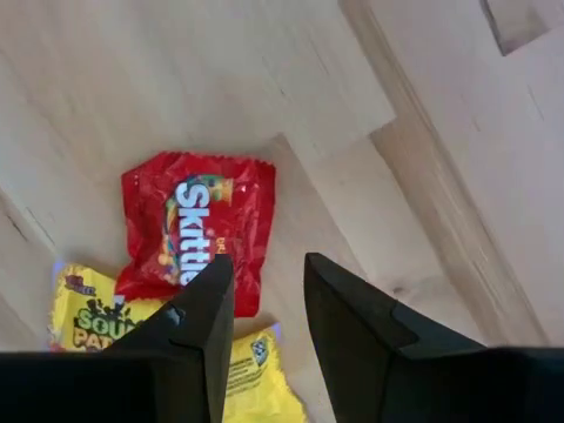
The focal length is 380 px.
- Does a band rising from the image's bottom edge touch the yellow packet @ (91, 321) before it touches the red candy packet @ (197, 197)?
- Yes.
- Would a small rightward step of the gripper, as seen by the wrist camera, shrink its side-to-side gap to the yellow packet @ (91, 321)?
- No.
- Which side of the yellow packet @ (91, 321), left or right as the camera sees it, would you poke so that it slides closer to the red candy packet @ (197, 197)?
- Left.
- In a selfie-style mirrored version of this photo, is the red candy packet @ (197, 197) on the left side?
- No.
